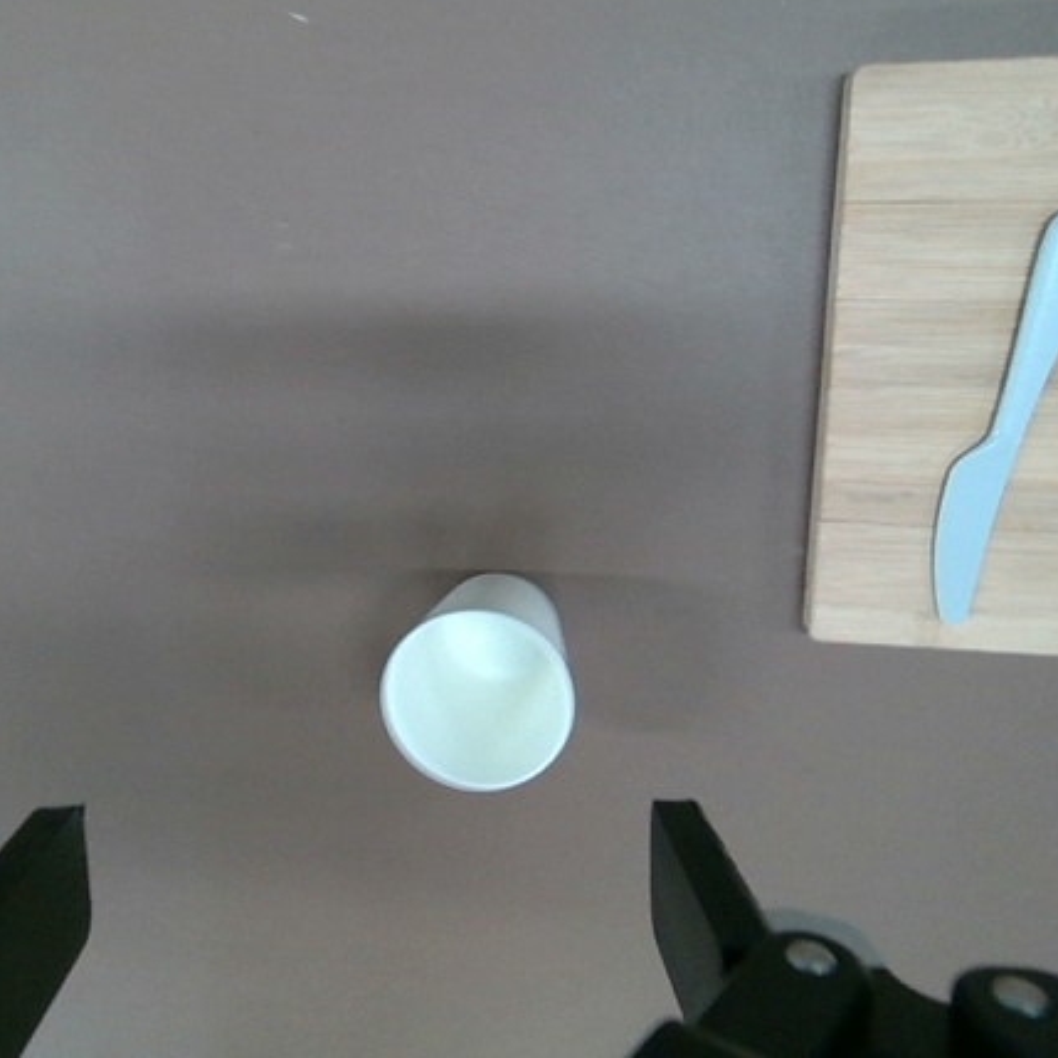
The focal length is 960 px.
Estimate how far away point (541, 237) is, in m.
0.417
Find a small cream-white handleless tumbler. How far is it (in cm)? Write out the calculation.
Location: (479, 689)
Opposite edges: (421, 622), (555, 756)
Size in pixels = sqrt((555 - 421)^2 + (756 - 622)^2) = 190 px
Actual size ≈ 8.4 cm
Distance = focal length * actual size / size in pixels = 960 * 8.4 / 190 = 42.4 cm
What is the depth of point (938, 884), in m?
0.445
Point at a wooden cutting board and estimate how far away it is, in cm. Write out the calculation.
Location: (960, 156)
Opposite edges: (1011, 62), (1011, 649)
Size in pixels = 649 - 62 = 587 px
Actual size ≈ 23.8 cm
Distance = focal length * actual size / size in pixels = 960 * 23.8 / 587 = 38.9 cm
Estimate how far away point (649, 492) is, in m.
0.432
